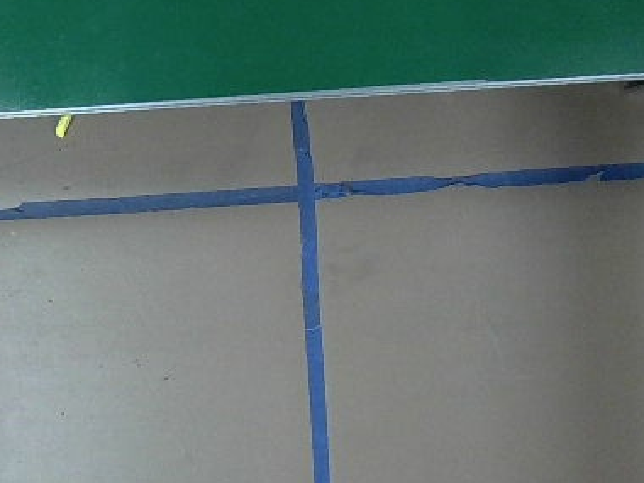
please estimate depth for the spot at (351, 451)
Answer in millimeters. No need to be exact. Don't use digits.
five hundred three millimetres
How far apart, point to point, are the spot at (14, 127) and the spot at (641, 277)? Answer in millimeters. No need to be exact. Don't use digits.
four hundred three millimetres
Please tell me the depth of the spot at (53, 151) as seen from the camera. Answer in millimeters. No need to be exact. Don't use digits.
four hundred seventy-one millimetres
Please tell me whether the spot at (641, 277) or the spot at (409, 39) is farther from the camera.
the spot at (641, 277)
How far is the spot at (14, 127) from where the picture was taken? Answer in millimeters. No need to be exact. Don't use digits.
four hundred sixty-seven millimetres
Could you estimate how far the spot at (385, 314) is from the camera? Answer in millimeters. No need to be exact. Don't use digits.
five hundred millimetres
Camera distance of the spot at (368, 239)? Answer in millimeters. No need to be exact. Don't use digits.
four hundred ninety-five millimetres
